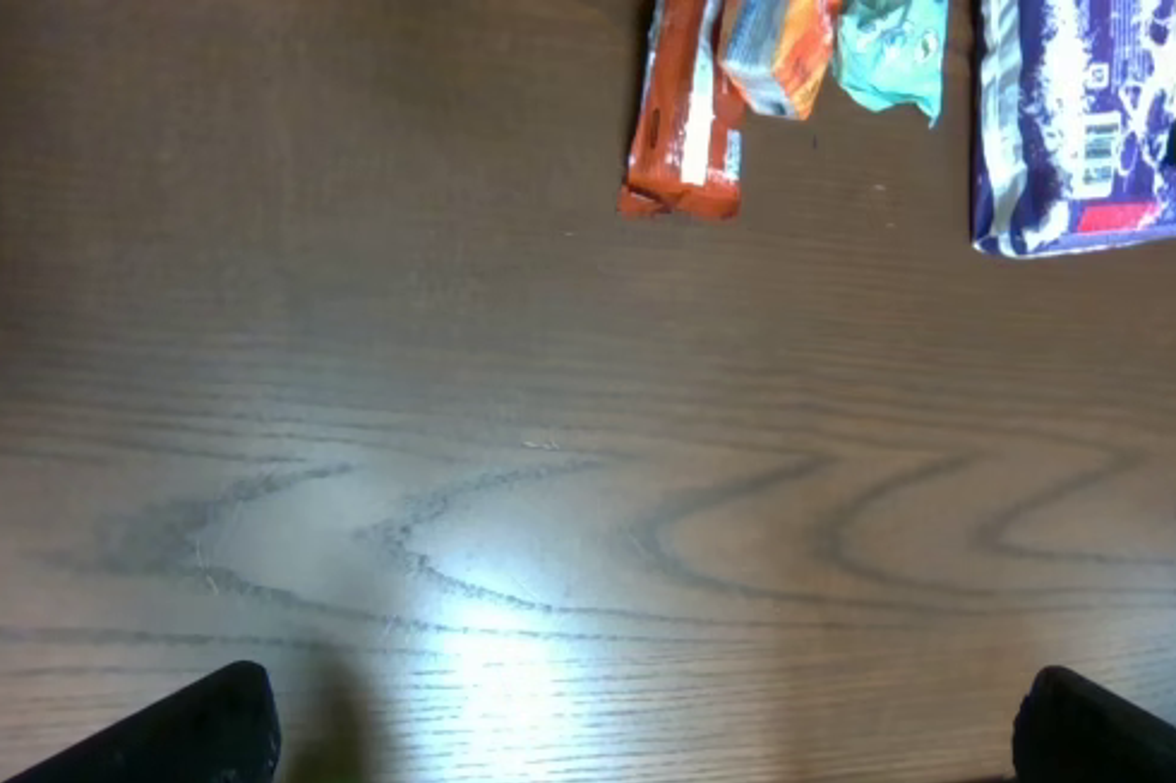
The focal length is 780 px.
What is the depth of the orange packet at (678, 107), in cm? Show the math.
Real size ≈ 4.0 cm
Edges: (641, 106), (742, 111)
Size in the image = √((742 - 641)² + (111 - 106)²) = 101 px
Distance from the camera = focal length × real size / size in the image = 780 × 4.0 / 101 = 30.9 cm
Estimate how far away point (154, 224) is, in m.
0.292
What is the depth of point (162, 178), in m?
0.289
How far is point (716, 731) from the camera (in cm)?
40.7
